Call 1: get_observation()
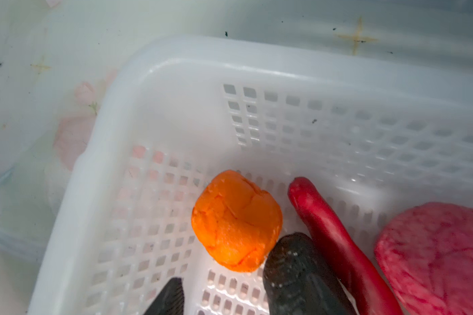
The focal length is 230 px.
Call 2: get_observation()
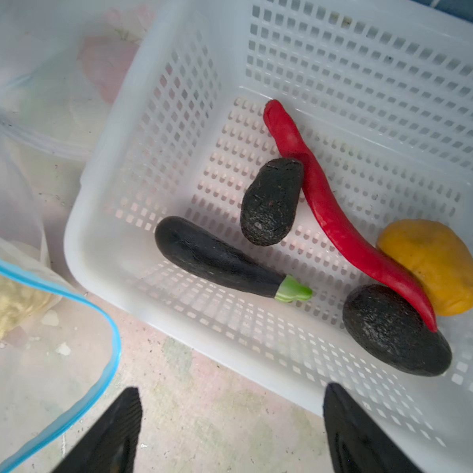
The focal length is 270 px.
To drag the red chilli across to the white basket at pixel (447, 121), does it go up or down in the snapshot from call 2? Up.
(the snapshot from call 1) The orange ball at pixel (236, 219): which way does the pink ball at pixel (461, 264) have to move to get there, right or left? Left.
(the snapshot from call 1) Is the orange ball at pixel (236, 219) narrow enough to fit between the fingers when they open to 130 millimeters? Yes.
